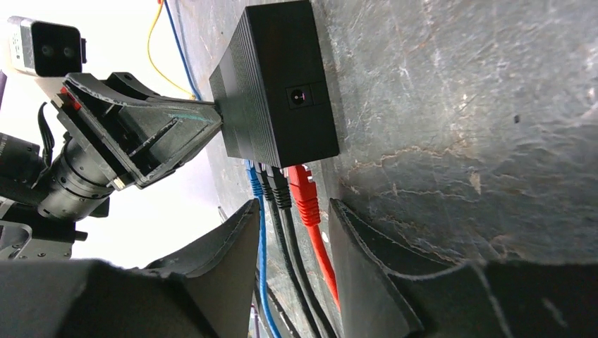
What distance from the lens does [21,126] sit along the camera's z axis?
25.57 inches

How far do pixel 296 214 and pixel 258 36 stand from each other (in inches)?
4.99

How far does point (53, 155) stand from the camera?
30.0 cm

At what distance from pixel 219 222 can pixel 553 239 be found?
2.751 feet

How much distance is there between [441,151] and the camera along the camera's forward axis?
8.3cm

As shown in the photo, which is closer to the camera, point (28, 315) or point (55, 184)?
point (28, 315)

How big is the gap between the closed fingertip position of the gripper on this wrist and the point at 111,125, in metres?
0.178

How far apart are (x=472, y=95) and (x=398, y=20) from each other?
0.031 meters

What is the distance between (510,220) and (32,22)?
322 mm

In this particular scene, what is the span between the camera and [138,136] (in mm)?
244

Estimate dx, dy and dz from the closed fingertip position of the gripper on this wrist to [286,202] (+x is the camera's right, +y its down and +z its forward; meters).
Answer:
(-0.005, 0.003, 0.036)

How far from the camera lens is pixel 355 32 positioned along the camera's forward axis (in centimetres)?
10.4

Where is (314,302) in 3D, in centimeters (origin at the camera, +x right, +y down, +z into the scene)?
(1.1, 8.5, 19.5)

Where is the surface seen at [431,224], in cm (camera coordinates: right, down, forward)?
(4.1, 1.7, 9.4)

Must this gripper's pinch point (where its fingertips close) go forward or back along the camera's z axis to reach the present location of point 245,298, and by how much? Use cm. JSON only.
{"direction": "back", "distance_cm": 4.6}

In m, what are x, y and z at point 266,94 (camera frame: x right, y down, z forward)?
(-0.013, -0.031, 0.126)

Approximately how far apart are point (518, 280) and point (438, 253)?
0.066 m

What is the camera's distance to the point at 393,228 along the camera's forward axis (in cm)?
11.3

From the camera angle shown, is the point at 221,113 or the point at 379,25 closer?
the point at 379,25

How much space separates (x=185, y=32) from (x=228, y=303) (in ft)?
1.886

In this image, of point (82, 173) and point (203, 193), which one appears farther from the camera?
point (203, 193)

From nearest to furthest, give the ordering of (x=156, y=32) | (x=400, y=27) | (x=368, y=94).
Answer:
(x=400, y=27), (x=368, y=94), (x=156, y=32)

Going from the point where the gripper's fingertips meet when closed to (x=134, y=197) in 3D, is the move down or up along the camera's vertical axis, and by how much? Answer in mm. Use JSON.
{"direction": "down", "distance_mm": 51}

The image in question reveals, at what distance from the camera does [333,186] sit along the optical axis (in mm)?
149

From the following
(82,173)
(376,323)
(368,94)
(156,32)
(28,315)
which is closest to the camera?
(28,315)

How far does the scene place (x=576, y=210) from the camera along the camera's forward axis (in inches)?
2.24

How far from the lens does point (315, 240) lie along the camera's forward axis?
159 millimetres
